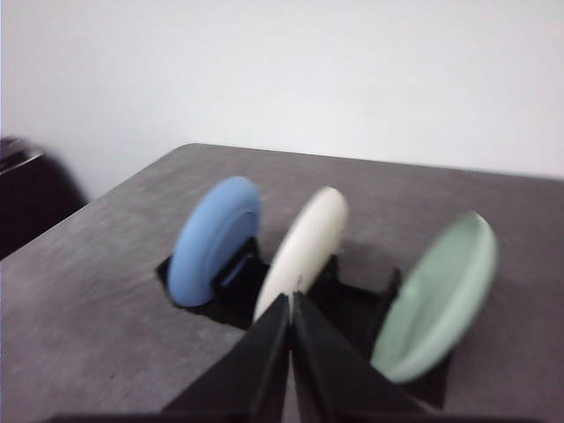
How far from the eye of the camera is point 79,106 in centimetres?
135.1

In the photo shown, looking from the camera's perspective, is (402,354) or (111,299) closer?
(402,354)

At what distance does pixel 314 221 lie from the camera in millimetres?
427

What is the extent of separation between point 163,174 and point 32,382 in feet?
1.907

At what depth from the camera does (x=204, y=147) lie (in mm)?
1112

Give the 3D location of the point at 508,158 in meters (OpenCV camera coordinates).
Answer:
(0.392, -0.094, 0.719)

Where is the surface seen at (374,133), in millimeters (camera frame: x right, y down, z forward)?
(178, -161, 834)

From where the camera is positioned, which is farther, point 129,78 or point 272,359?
point 129,78

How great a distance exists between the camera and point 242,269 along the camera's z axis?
24.18 inches

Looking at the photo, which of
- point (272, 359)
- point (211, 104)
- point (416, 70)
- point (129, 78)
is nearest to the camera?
point (272, 359)

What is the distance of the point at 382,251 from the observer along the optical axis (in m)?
0.631

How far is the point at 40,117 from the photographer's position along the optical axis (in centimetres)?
154.6

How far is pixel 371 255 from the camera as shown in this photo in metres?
0.630

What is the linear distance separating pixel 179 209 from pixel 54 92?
876 millimetres

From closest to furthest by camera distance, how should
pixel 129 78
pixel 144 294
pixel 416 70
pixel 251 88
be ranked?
pixel 144 294 → pixel 416 70 → pixel 251 88 → pixel 129 78

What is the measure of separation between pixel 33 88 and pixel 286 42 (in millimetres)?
1118

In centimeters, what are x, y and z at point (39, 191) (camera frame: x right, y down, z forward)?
(-103.3, -7.7, 165.2)

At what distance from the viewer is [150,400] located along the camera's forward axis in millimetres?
491

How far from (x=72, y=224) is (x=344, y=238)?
62.1 cm

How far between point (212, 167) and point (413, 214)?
0.525m

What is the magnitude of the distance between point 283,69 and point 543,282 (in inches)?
24.63

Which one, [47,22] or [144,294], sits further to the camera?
[47,22]

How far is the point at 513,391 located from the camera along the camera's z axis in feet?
1.360
